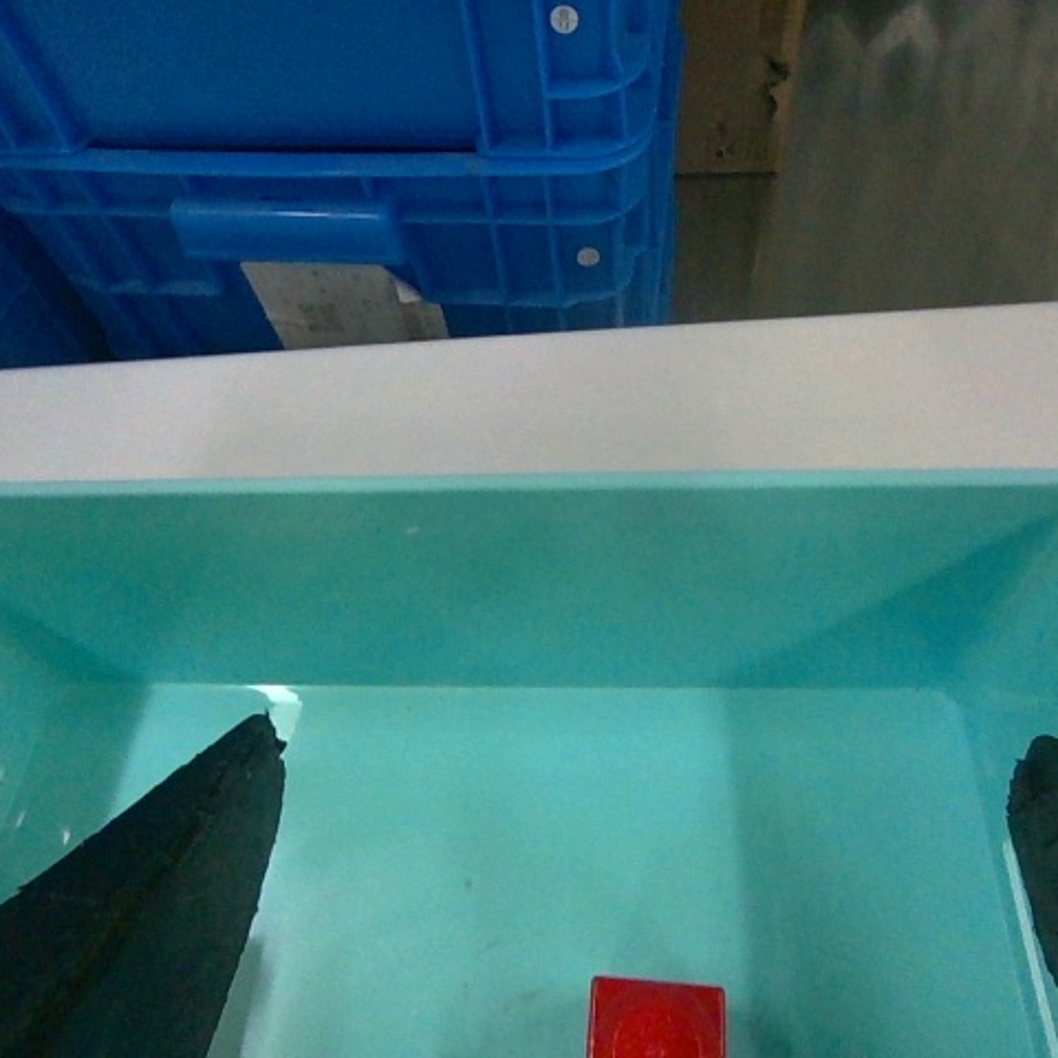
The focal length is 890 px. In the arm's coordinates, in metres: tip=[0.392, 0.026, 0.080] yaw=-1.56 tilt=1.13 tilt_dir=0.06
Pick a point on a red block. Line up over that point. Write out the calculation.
Red block: at (657, 1019)
Going straight down, the gripper lands at: (654, 981)
Error right in the image ≈ 0.001 m
Error up in the image ≈ -0.015 m
Image right, in the arm's axes = (cos(yaw), sin(yaw)) = (cos(-1.56), sin(-1.56)) = (0.011, -1.000)
Image up, in the arm's axes = (-sin(yaw), cos(yaw)) = (1.000, 0.011)
Move = error right * image right + error up * image up = 0.001 * (0.011, -1.000) + (-0.015) * (1.000, 0.011) = (-0.015, -0.001) m
Goal = tip + move = (0.392, 0.026) + (-0.015, -0.001) = (0.377, 0.025) m
Length of the move = sqrt((-0.015)^2 + (-0.001)^2) = 0.015 m
Already lined up (within 0.02 m)? 0.015 < 0.02, so yes
